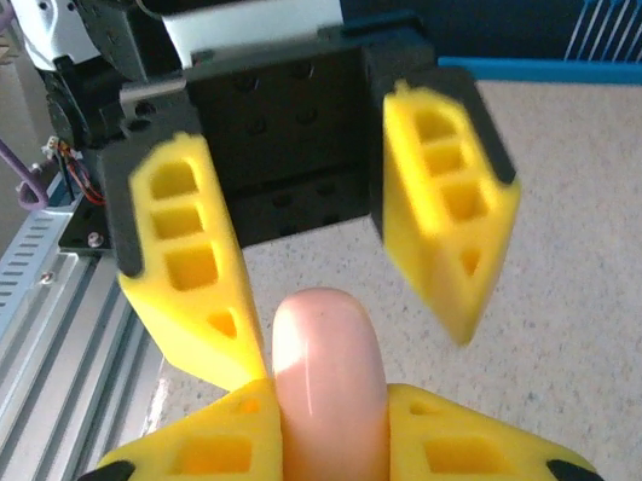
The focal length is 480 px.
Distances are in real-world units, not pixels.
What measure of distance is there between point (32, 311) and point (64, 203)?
0.443 ft

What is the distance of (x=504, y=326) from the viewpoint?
1.271 feet

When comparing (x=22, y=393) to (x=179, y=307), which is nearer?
(x=179, y=307)

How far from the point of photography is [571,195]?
0.50m

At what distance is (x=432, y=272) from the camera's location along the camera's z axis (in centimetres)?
11.1

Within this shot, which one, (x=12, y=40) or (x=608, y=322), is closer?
(x=608, y=322)

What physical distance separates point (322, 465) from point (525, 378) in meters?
0.33

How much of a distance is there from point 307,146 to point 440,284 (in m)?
0.07

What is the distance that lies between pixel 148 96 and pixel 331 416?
0.340 ft

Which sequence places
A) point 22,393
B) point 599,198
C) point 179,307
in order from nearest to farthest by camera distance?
point 179,307, point 22,393, point 599,198

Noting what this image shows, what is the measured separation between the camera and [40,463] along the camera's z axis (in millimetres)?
317

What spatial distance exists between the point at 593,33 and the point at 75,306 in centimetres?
76.1

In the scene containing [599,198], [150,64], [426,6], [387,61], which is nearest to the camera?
[387,61]

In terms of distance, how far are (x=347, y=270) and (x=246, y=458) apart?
1.173 feet

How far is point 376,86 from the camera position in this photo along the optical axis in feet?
0.42

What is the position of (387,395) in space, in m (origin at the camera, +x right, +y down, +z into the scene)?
(0.012, 0.027, 0.082)

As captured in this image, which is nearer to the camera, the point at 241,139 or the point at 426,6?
the point at 241,139

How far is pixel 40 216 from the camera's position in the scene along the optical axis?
0.47 meters

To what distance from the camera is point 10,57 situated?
26.74 inches

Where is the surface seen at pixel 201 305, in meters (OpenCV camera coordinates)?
(-0.025, 0.013, 0.099)

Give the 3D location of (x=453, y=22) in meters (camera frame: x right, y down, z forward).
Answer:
(0.194, -0.318, 0.679)

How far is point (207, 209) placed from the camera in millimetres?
110

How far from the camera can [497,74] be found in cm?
70.4
